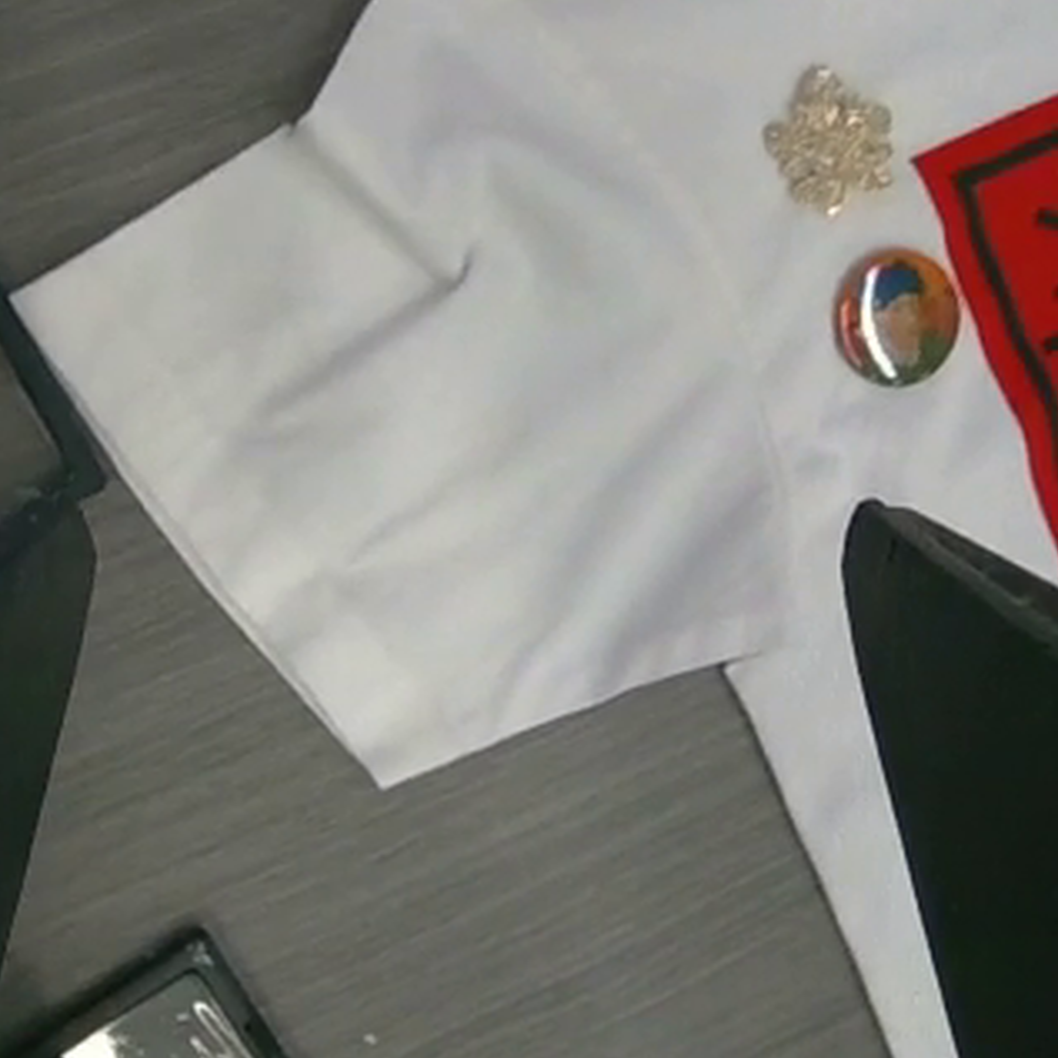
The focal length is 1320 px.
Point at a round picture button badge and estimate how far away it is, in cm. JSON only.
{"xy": [896, 315], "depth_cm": 41.7}
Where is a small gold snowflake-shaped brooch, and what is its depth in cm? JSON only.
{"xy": [829, 141], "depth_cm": 41.4}
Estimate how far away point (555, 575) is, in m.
0.398
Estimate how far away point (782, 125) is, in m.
0.411
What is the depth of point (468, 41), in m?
0.394
